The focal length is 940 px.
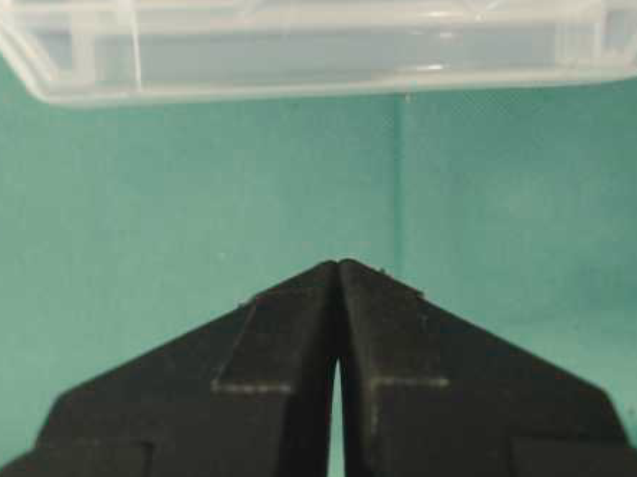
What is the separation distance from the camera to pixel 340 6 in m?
0.134

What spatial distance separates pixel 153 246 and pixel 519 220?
12.2 cm

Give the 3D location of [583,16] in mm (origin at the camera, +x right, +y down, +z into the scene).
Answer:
(40, -33, 139)

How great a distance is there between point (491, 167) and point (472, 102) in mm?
23

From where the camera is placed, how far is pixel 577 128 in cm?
30.7

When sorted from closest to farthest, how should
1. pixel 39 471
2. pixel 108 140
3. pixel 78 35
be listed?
pixel 39 471, pixel 78 35, pixel 108 140

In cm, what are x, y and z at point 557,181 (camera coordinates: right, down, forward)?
(8.0, -1.9, 31.2)

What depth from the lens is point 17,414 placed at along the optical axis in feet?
1.015

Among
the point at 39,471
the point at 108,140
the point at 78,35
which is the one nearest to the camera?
the point at 39,471

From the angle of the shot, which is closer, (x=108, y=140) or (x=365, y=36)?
(x=365, y=36)

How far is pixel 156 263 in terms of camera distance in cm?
29.9

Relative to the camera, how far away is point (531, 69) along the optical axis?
14.5 cm

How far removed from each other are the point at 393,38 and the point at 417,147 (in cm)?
16.5

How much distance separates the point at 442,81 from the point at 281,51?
2.6 centimetres

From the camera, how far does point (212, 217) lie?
0.298 m

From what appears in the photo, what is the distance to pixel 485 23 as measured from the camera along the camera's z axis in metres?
0.138

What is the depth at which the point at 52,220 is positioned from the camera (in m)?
0.290

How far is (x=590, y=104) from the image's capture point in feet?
1.000

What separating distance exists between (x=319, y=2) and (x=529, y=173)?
0.190 meters

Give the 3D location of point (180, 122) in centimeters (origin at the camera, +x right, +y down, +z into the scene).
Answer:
(-4.2, -3.5, 28.7)

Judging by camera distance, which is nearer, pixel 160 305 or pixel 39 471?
pixel 39 471

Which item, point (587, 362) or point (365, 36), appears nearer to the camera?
point (365, 36)

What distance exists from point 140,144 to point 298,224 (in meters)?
0.057
